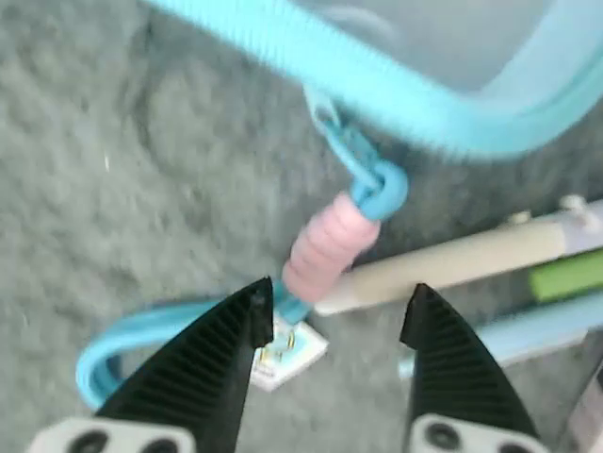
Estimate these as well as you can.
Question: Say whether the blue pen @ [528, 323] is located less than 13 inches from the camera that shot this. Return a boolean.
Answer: true

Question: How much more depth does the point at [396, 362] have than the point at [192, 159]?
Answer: 1.2 inches

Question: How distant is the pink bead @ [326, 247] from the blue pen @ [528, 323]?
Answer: 2.7 inches

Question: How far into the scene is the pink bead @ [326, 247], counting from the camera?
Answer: 4.6 inches

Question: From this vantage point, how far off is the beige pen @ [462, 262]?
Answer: 4.8 inches

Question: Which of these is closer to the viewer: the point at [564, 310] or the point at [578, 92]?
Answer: the point at [578, 92]

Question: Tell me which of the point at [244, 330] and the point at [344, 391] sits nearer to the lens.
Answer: the point at [244, 330]

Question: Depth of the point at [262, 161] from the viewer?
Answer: 4.6 inches

